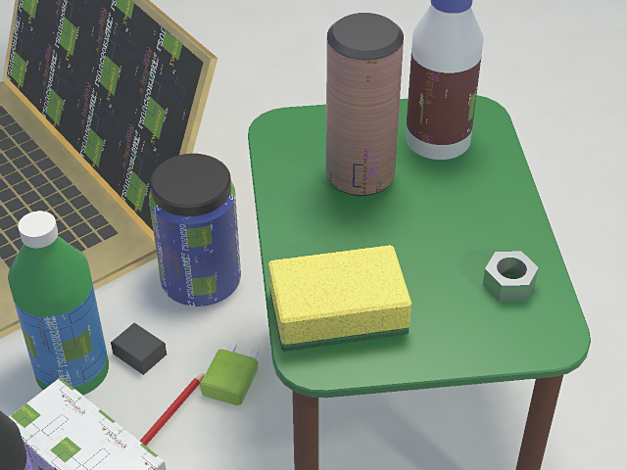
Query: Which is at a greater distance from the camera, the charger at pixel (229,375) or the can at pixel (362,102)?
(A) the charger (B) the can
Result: A
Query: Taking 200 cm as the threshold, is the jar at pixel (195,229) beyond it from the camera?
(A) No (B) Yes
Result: A
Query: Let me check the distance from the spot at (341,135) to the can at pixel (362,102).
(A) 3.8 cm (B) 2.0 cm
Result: A
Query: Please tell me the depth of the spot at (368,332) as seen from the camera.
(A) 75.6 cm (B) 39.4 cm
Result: A
